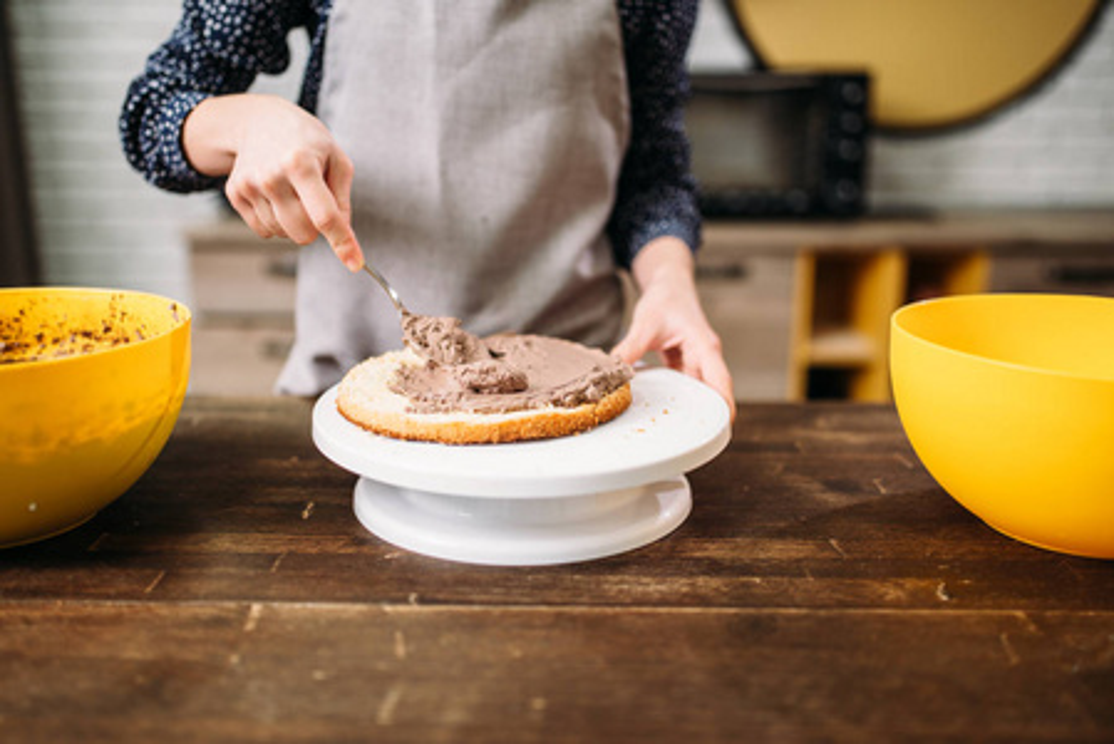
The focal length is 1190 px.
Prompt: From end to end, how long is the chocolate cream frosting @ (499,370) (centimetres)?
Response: 16.9

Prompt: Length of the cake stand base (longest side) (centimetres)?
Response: 21.2

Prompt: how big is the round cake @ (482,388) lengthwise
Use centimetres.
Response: 20.3

